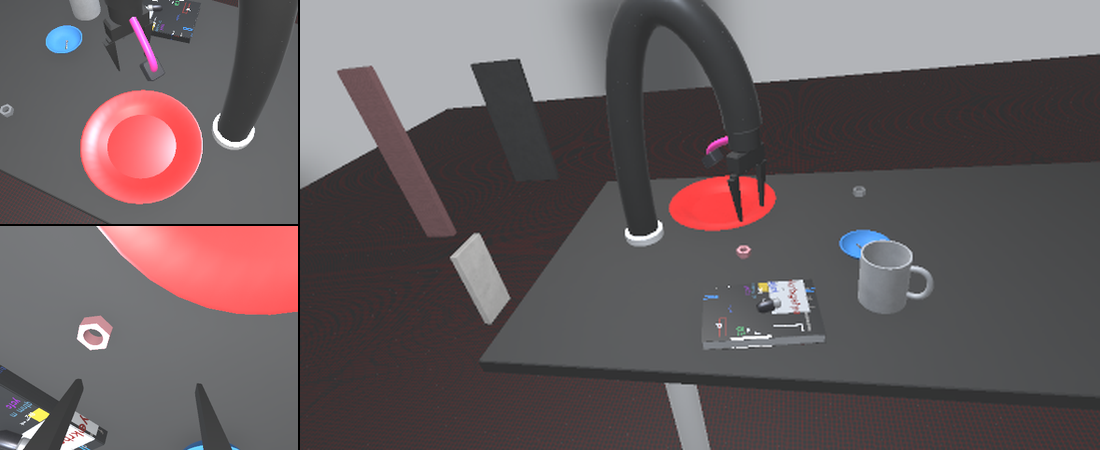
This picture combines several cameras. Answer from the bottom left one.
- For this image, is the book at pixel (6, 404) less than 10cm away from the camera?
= No
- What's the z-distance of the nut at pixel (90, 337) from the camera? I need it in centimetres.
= 19.5
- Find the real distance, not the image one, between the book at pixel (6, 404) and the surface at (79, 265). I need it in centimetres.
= 18.1
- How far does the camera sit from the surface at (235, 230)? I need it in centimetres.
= 13.9
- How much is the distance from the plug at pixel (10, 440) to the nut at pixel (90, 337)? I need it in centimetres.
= 17.9
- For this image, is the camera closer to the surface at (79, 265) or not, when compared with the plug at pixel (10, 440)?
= Yes
